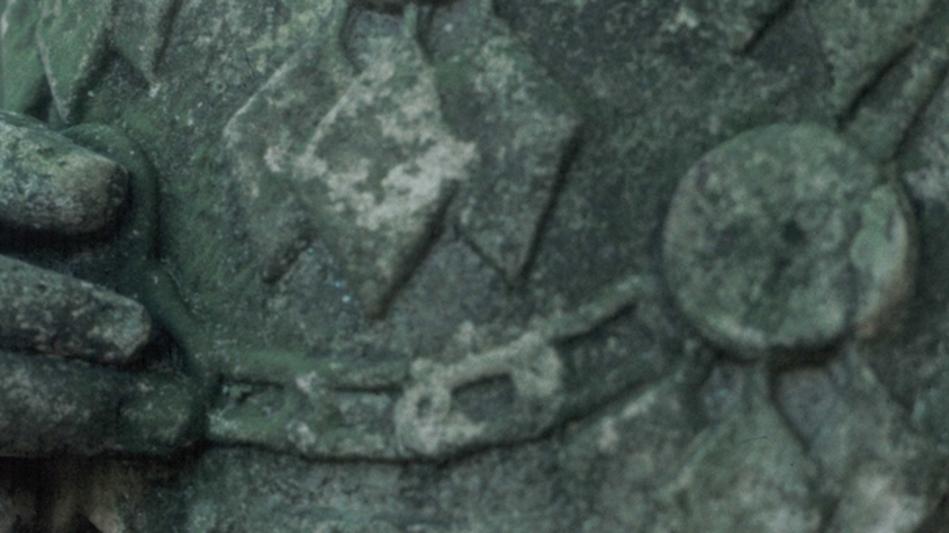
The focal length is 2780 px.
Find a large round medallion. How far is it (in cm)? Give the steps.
Position in the image: (787, 244)
Endpoints: (665, 249), (910, 238)
Apparent span = sqrt((910 - 665)^2 + (249 - 238)^2) = 245 px
Actual span: about 7.6 cm
Distance = focal length * actual span / apparent span = 2780 * 7.6 / 245 = 86.2 cm
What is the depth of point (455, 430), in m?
0.884
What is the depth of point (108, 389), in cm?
91.0
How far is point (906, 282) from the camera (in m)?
0.846
